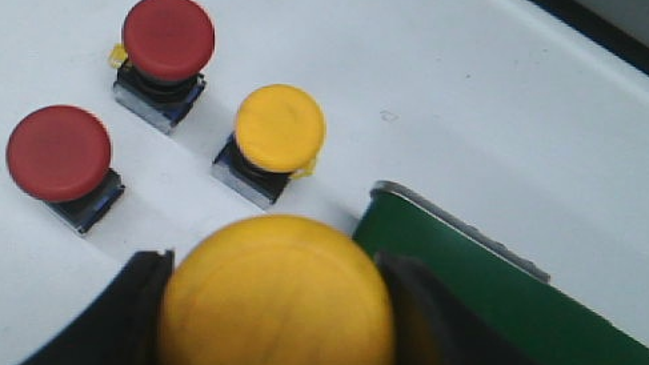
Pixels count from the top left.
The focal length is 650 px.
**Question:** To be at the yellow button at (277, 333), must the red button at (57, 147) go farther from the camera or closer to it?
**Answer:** closer

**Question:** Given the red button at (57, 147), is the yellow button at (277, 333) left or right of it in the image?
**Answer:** right

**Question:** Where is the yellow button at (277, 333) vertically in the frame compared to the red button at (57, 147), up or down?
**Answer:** down

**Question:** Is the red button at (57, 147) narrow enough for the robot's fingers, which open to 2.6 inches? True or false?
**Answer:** true

